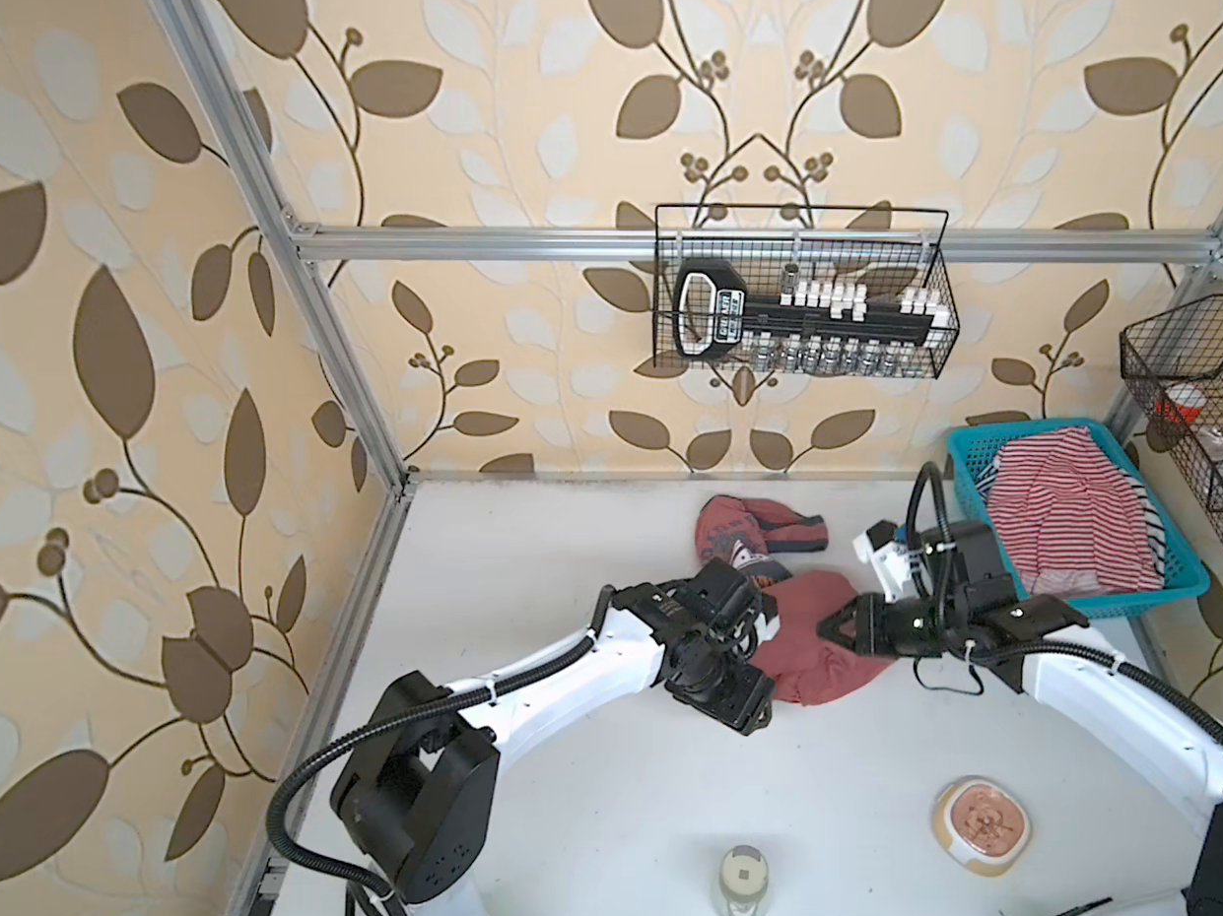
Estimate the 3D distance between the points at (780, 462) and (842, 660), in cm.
40.6
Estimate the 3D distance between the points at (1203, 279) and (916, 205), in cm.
39.7
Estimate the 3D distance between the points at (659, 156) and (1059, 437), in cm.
74.5
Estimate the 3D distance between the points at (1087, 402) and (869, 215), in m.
0.50
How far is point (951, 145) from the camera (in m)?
0.86
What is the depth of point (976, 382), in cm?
111.9
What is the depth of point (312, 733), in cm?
99.6
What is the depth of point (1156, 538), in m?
1.03
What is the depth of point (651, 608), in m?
0.63
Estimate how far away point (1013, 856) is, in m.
0.82
